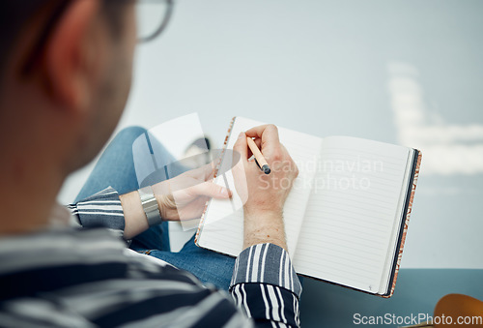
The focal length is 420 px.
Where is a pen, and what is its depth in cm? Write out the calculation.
Position in the image: (258, 156)
Endpoints: (247, 136), (268, 173)
Span in the image = √((268 − 247)² + (173 − 136)²) = 43 px
Actual span ≈ 6.4 cm
Distance = focal length × actual span / span in the image = 420 × 6.4 / 43 = 62.5 cm
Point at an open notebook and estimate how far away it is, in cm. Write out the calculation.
Position in the image: (330, 208)
Endpoints: (209, 202), (410, 212)
Span in the image = √((410 − 209)² + (212 − 202)²) = 201 px
Actual span ≈ 30.8 cm
Distance = focal length × actual span / span in the image = 420 × 30.8 / 201 = 64.4 cm
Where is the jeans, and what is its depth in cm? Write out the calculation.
Position in the image: (155, 235)
Endpoints: (106, 148), (218, 287)
Span in the image = √((218 − 106)² + (287 − 148)²) = 179 px
Actual span ≈ 32.0 cm
Distance = focal length × actual span / span in the image = 420 × 32.0 / 179 = 75.1 cm
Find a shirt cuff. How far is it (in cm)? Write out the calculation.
Position in the image: (266, 268)
Endpoints: (236, 261), (298, 277)
Span in the image = √((298 − 236)² + (277 − 261)²) = 64 px
Actual span ≈ 8.6 cm
Distance = focal length × actual span / span in the image = 420 × 8.6 / 64 = 56.4 cm
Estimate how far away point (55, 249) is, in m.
0.349
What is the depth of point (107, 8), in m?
0.319
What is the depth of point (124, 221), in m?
0.662
